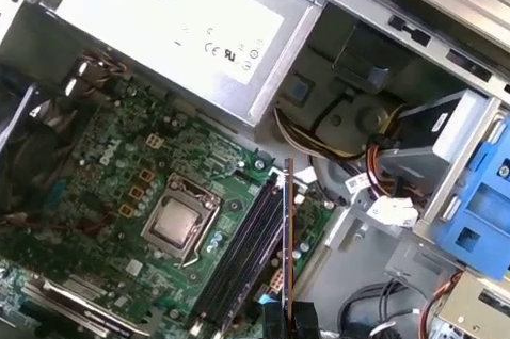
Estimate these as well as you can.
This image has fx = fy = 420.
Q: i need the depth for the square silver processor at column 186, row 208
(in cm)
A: It's about 37.7 centimeters away.
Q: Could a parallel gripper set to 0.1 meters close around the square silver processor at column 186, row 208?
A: yes
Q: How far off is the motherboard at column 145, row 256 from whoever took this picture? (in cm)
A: Maybe 38.5 centimeters.
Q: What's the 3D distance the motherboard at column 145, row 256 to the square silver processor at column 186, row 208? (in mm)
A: 59 millimeters
